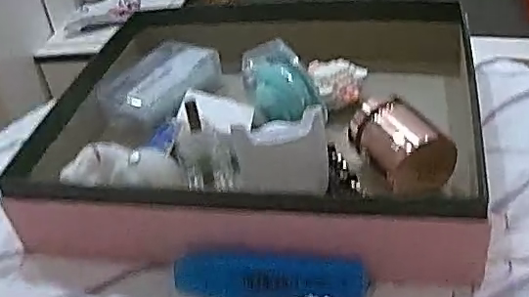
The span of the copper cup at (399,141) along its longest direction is 6.7 cm.
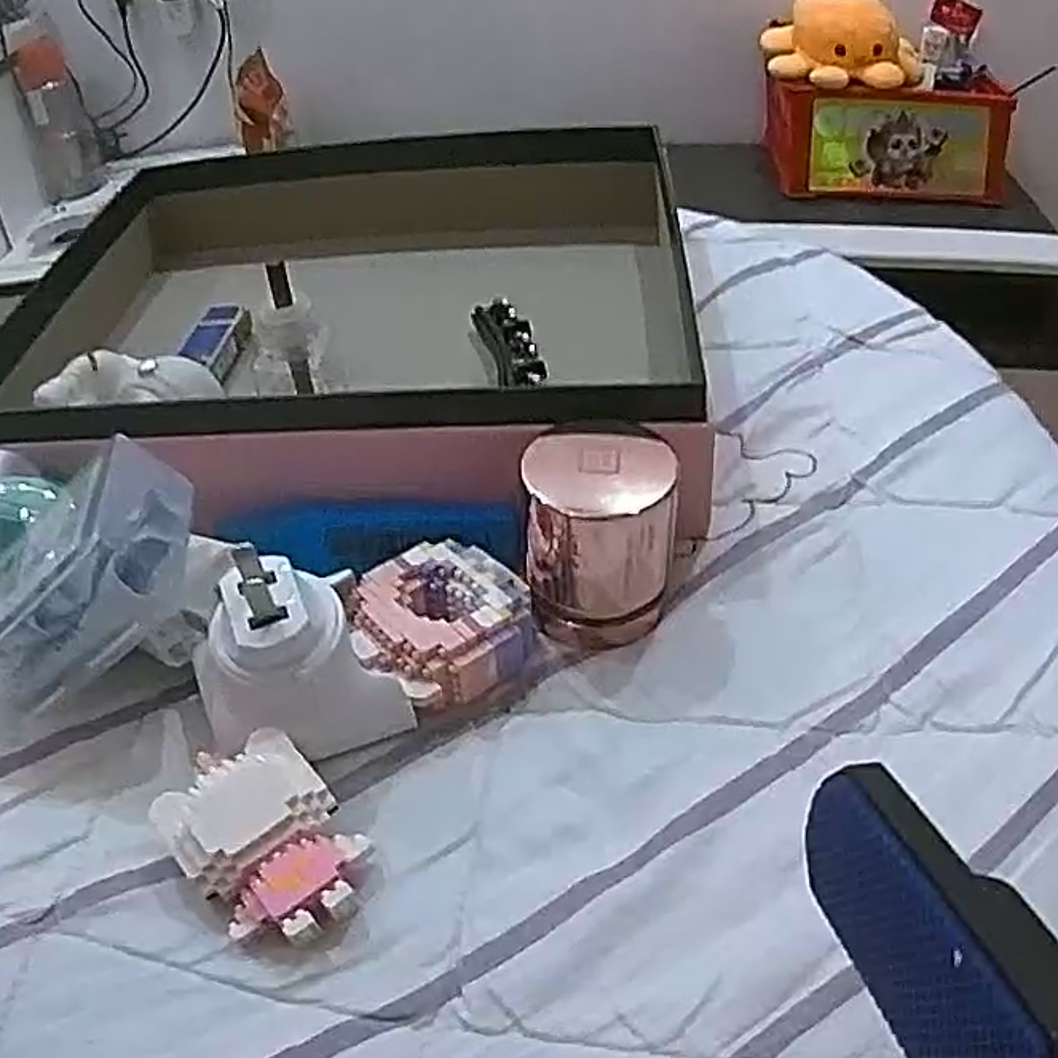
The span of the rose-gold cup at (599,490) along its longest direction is 6.5 cm.
